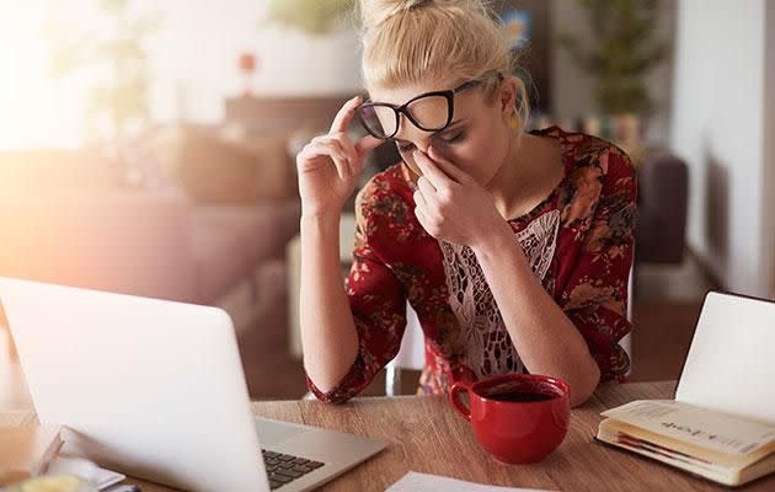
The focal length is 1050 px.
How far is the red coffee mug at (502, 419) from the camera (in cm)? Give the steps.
Endpoints: (449, 400), (569, 400)
True size: about 11.8 cm
Size in the image = 569 - 449 = 120 px
Depth = focal length * true size / size in the image = 1050 * 11.8 / 120 = 103.2 cm
